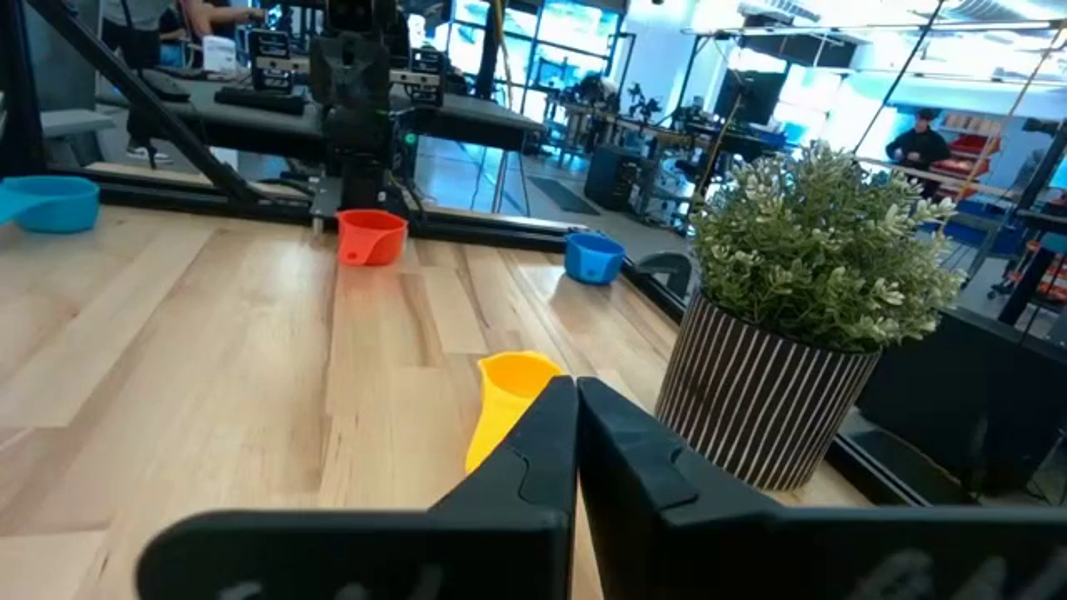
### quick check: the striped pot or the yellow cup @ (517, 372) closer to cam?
The nearer one is the striped pot.

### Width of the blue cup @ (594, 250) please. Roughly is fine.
I'd put it at 73 millimeters.

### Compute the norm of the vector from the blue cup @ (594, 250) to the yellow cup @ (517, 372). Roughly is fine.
Close to 362 millimeters.

